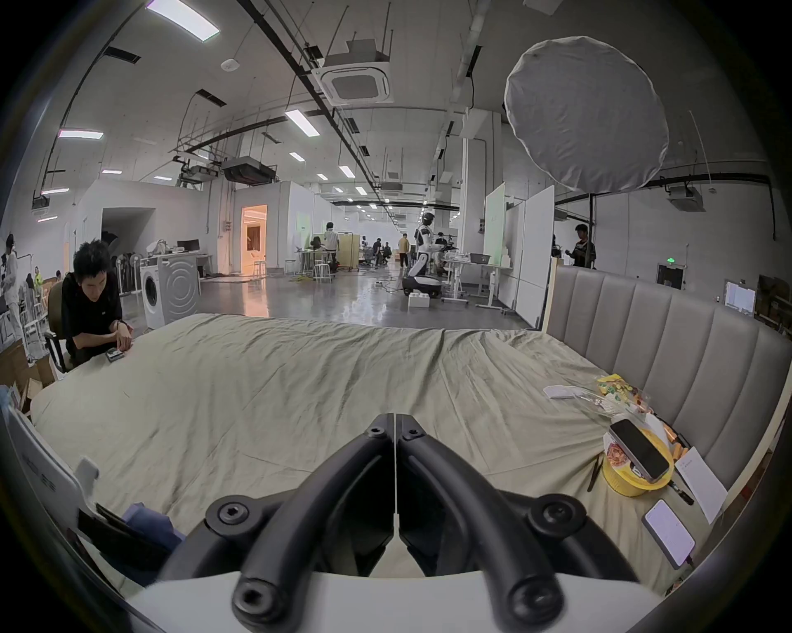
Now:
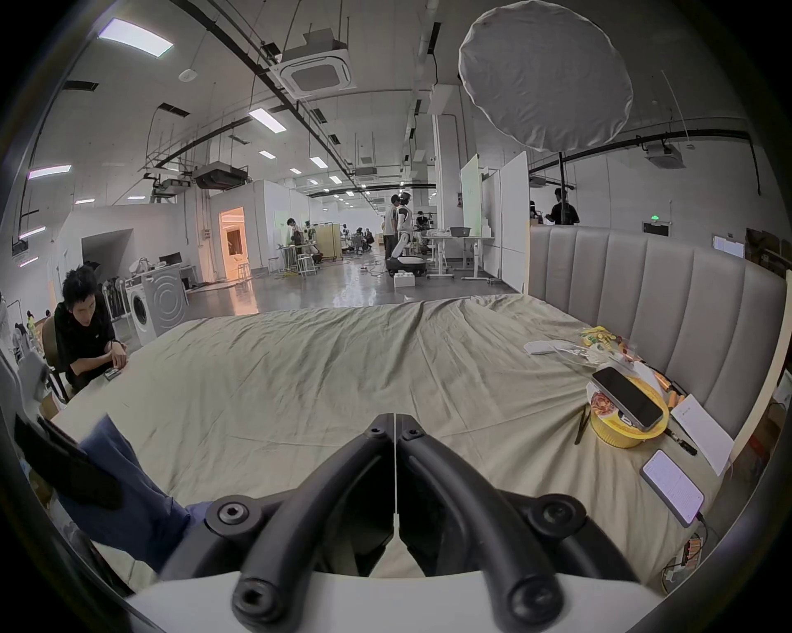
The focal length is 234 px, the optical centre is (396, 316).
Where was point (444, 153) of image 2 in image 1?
[471, 177]
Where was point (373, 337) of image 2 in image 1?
[394, 362]
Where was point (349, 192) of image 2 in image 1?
[372, 204]
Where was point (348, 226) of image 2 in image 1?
[367, 238]
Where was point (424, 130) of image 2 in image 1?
[454, 152]
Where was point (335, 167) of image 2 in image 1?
[361, 178]
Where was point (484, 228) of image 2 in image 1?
[503, 258]
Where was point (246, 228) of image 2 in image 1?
[267, 226]
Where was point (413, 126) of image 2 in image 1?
[443, 147]
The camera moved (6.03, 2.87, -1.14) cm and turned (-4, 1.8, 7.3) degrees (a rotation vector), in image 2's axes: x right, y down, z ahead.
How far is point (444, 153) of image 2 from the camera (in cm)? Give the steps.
Same point in image 1: (471, 177)
Lens distortion: too large to triangulate
Depth ≈ 493.1 cm
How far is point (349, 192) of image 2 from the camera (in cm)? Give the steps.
Same point in image 1: (372, 204)
Lens distortion: too large to triangulate
Depth ≈ 656.1 cm
